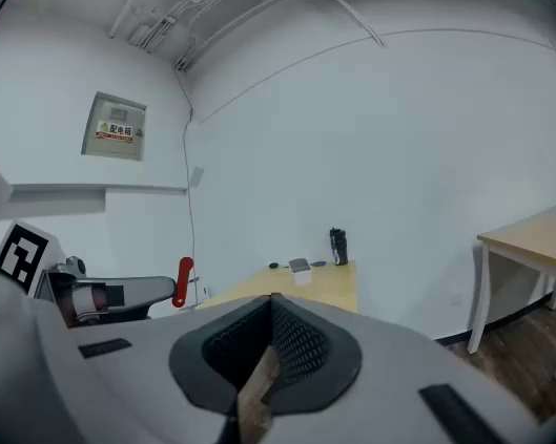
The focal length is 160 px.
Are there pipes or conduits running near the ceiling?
Yes, pipes or conduits run near the ceiling.
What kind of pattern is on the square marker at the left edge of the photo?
Black and white blocks
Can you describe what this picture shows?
A wide-angle view past a gripper shows a white-walled room with light wood-topped tables, a few small items on one of them, and an electrical box high on the wall.
What depth does the camera see the box at (300, 269) at?
Somewhere near 700 millimetres.
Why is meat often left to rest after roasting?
Resting lets the juices settle back through the meat so it stays moist when cut.
